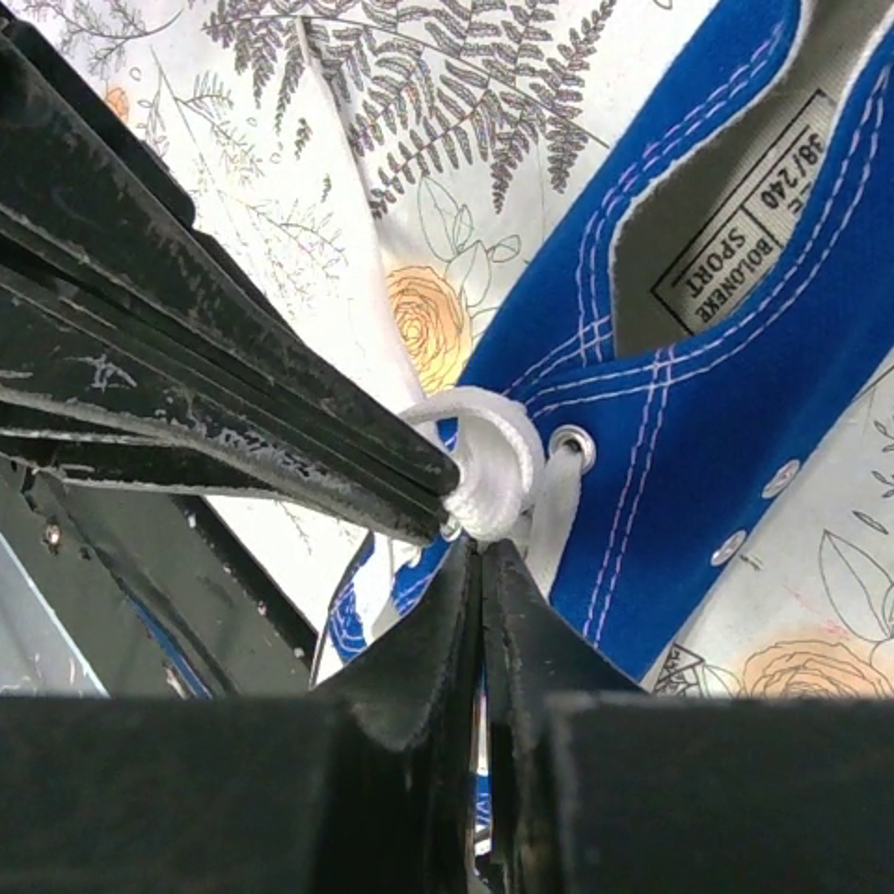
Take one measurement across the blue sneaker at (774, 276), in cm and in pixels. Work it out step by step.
Physical size ≈ 5.4 cm
Edge pixels: (619, 143), (876, 364)
Apparent size = √((876 − 619)² + (364 − 143)²) = 339 px
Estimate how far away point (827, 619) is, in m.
0.18
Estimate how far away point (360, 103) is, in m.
0.24
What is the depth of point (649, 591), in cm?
14.9
